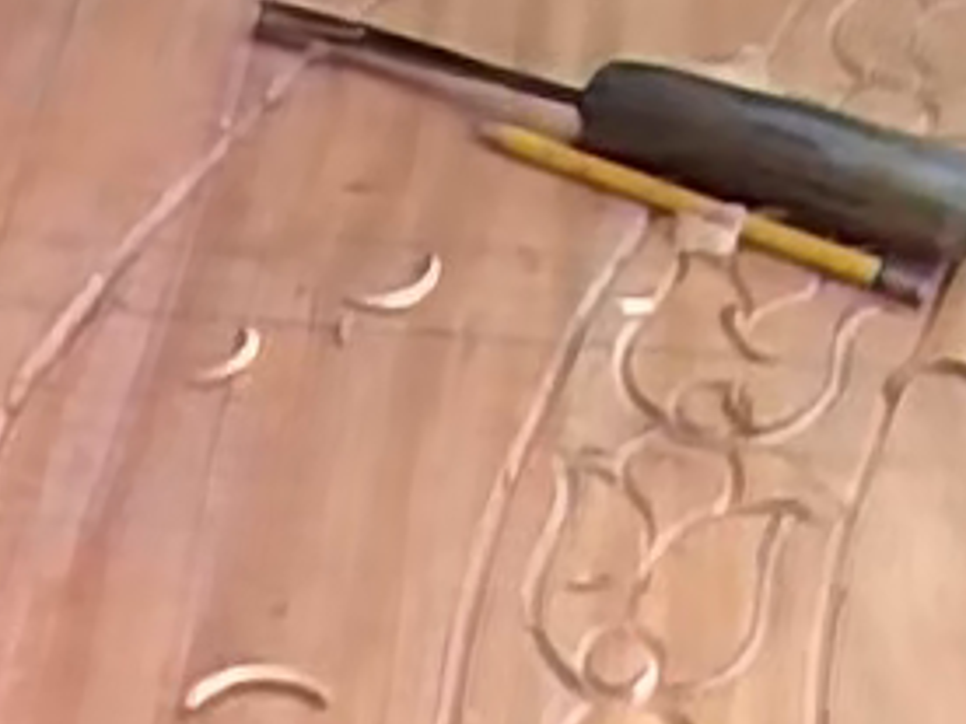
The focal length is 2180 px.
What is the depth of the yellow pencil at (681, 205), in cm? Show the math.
Edge pixels: (479, 129), (933, 296)
True size parallel to the image plane ≈ 14.5 cm
Apparent size = √((933 − 479)² + (296 − 129)²) = 484 px
Distance from the camera = focal length × true size / apparent size = 2180 × 14.5 / 484 = 65.3 cm
